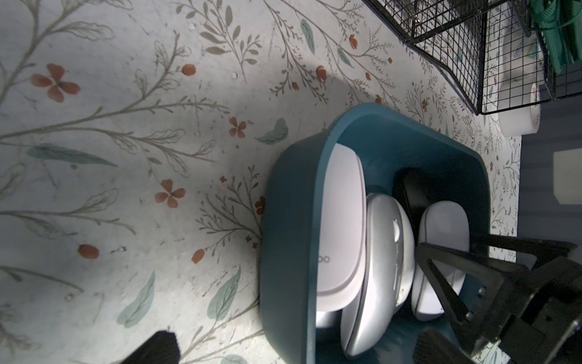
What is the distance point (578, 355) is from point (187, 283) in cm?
22.7

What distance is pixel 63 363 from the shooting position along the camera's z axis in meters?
0.106

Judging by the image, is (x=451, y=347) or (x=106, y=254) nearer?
(x=451, y=347)

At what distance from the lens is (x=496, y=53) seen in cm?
48.0

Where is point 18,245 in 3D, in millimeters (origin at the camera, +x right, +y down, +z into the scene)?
(-110, 24, 101)

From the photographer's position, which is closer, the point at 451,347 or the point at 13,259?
the point at 451,347

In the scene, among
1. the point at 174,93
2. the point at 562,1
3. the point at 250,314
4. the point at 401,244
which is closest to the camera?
the point at 174,93

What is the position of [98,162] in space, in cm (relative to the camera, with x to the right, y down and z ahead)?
(-8.9, -0.8, 11.8)

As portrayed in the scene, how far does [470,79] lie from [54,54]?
48.0 centimetres

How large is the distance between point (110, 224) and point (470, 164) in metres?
0.289

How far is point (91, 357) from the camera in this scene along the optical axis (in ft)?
0.367

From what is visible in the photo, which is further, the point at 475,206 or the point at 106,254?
the point at 475,206

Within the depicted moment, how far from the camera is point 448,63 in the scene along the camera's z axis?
0.352 metres

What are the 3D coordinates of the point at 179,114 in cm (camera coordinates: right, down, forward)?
(-6.1, -3.4, 14.0)

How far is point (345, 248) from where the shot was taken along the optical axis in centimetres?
14.0

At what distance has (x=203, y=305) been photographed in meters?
0.143

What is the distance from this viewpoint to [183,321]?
136 mm

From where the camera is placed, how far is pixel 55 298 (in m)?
0.106

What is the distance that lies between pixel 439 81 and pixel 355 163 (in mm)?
261

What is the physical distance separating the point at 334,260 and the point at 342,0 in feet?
0.671

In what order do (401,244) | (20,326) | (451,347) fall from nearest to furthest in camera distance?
(451,347) < (20,326) < (401,244)

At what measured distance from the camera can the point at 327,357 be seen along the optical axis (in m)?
0.170

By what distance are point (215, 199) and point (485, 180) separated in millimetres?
258
